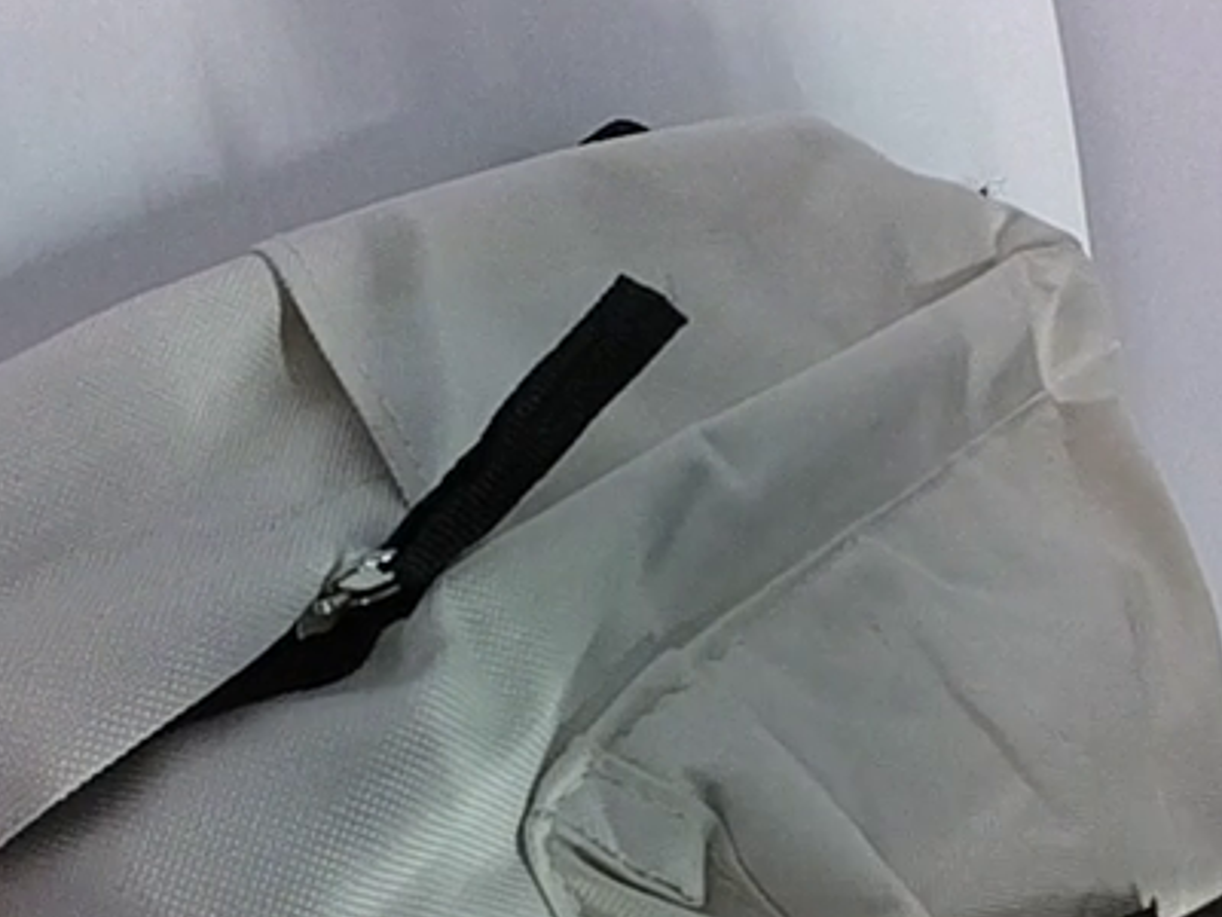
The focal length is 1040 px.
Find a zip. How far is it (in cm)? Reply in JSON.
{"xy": [383, 582], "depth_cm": 12.4}
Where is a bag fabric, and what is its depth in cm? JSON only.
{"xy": [829, 683], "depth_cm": 16.3}
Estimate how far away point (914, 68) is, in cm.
32.7
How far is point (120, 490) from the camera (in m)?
0.117
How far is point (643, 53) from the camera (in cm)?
22.6
